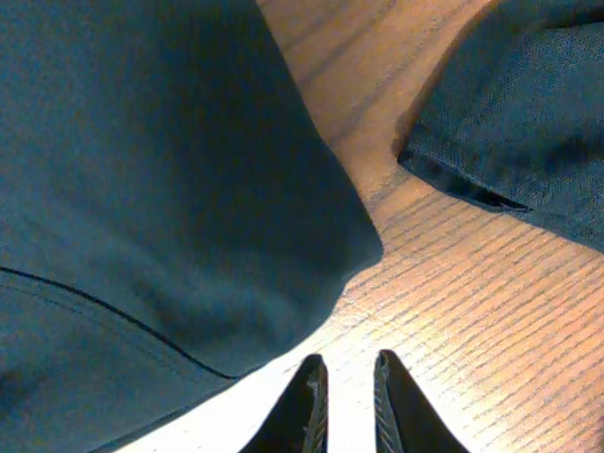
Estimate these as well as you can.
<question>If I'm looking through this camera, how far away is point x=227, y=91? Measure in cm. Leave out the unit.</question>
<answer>14.1</answer>
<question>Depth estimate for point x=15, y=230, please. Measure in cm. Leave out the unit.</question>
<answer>14.7</answer>
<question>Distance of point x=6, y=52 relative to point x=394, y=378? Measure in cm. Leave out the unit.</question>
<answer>14.4</answer>
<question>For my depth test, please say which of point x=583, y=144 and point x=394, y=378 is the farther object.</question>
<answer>point x=583, y=144</answer>
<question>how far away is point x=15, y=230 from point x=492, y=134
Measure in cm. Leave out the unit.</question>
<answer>15.5</answer>
